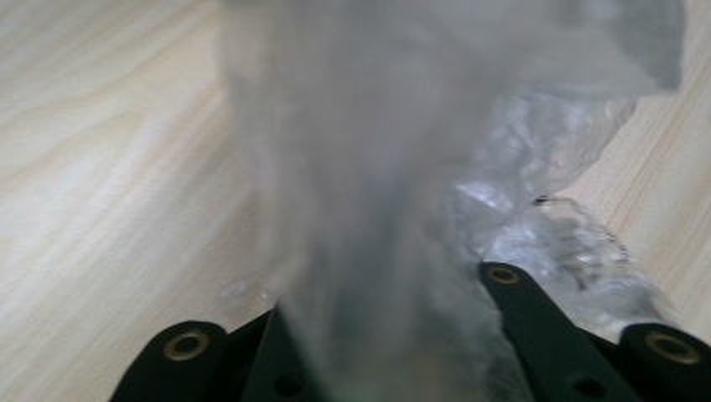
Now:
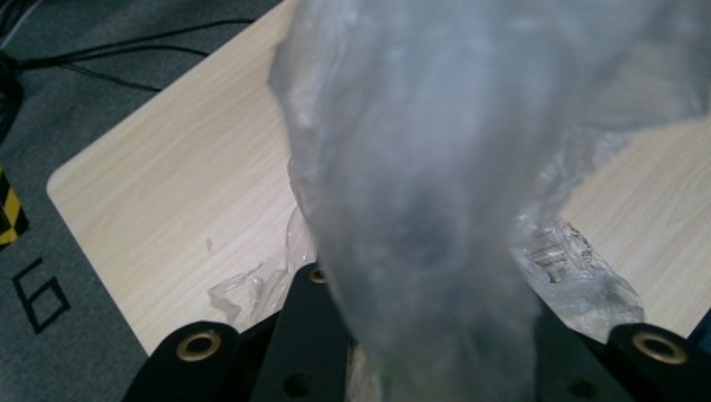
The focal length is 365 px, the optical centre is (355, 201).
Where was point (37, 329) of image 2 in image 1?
out of view
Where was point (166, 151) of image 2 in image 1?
out of view
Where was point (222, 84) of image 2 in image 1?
out of view
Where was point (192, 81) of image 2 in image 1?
out of view
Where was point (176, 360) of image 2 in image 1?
on the gripper
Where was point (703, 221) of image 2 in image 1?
out of view
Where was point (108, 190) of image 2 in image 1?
out of view
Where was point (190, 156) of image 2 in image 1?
out of view
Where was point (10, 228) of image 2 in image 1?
out of view
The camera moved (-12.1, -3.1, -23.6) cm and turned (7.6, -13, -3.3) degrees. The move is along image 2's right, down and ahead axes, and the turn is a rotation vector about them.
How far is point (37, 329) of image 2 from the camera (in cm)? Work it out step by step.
Same point in image 1: out of view, so can't triangulate
Depth ≈ 103.4 cm
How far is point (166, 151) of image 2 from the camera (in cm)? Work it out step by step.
Same point in image 1: out of view, so can't triangulate
Depth ≈ 44.5 cm
